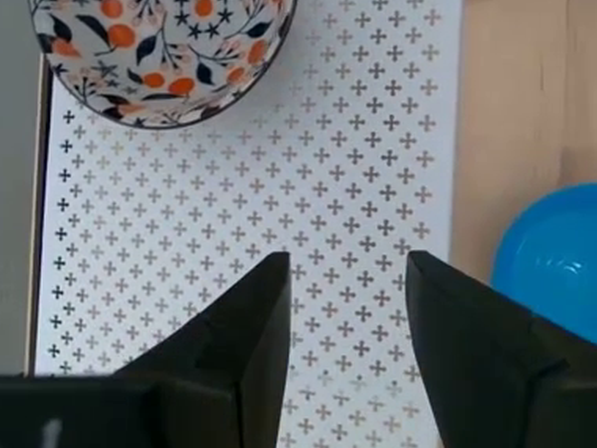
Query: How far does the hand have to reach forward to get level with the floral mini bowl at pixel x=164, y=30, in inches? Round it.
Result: 7
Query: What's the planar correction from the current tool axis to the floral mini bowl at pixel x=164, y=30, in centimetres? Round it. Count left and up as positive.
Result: (8, 4)
